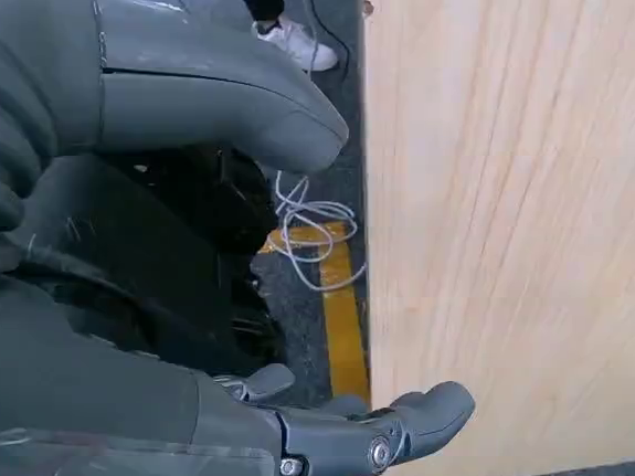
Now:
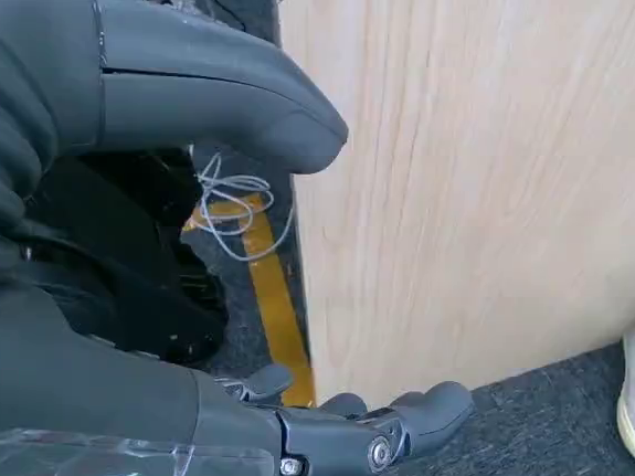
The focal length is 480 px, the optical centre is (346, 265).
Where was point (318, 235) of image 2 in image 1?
[390, 300]
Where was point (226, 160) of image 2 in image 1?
[314, 185]
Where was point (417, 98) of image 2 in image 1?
[535, 150]
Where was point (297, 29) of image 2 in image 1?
[388, 53]
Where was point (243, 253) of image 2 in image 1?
[318, 283]
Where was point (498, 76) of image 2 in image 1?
out of view
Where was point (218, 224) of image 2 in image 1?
[296, 249]
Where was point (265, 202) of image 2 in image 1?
[347, 231]
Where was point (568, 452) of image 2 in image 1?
out of view
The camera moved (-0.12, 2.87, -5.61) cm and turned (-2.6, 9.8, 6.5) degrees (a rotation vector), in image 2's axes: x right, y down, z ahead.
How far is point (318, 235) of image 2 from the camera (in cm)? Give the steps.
Match in image 1: (390, 300)
Lens distortion: small
Without the rotation = (390, 300) rotated by (2.6, -9.8, -6.5) degrees = (310, 278)
Parallax in y = 278 - 235 = 43 px
Pixels from centre = 278 - 265 = 13 px
Depth = (focal length * move down - pixels from centre * move ahead) / parallax = (480 * 2.87 - 13 * (-5.61)) / 43 = (1377.6 - (-72.93)) / 43 = 1450.53 / 43 = 33.7 cm
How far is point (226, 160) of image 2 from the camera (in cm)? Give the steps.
Match in image 1: (314, 185)
Lens distortion: small
Without the rotation = (314, 185) rotated by (2.6, -9.8, -6.5) degrees = (219, 169)
Parallax in y = 169 - 160 = 9 px, too small to triangulate
Depth ≈ 99.0 cm
